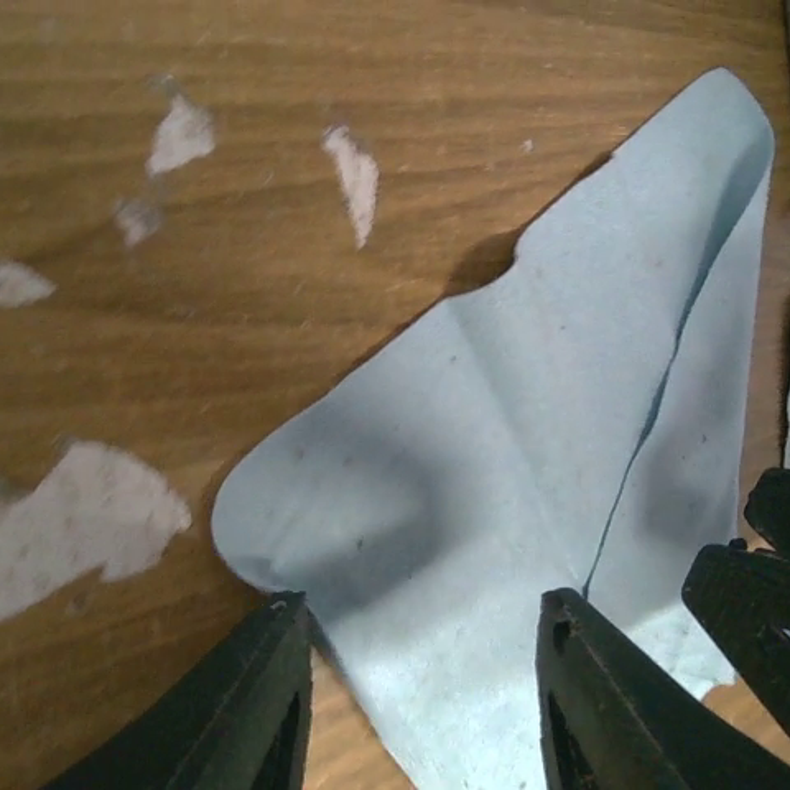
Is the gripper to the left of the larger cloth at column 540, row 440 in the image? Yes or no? Yes
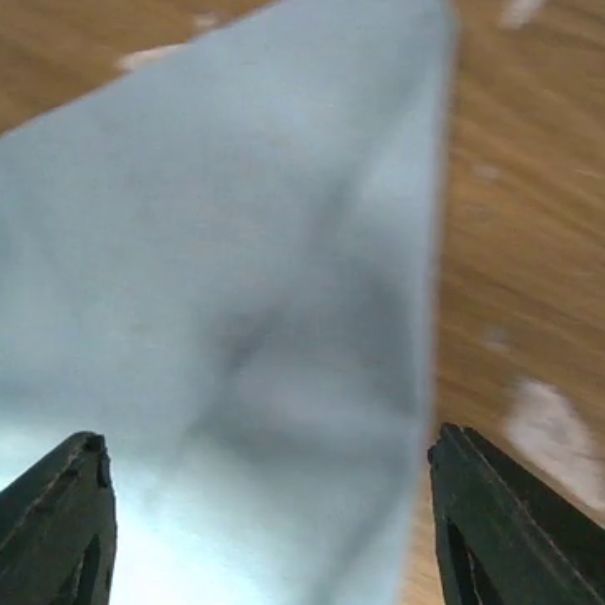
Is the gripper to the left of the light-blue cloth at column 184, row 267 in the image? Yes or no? No
